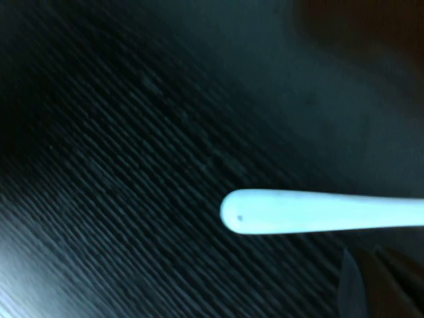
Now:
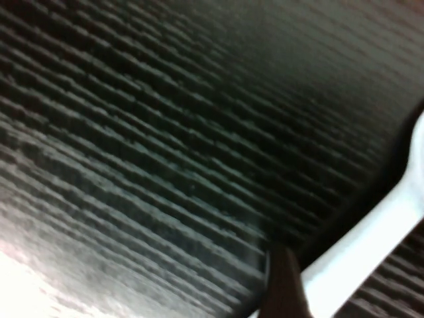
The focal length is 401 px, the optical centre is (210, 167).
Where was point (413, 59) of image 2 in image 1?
out of view
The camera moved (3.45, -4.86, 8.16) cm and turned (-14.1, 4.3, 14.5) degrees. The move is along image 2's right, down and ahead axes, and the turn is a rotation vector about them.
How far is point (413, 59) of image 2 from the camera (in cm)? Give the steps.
Match in image 1: out of view, so can't triangulate
Estimated depth ≈ 12.5 cm
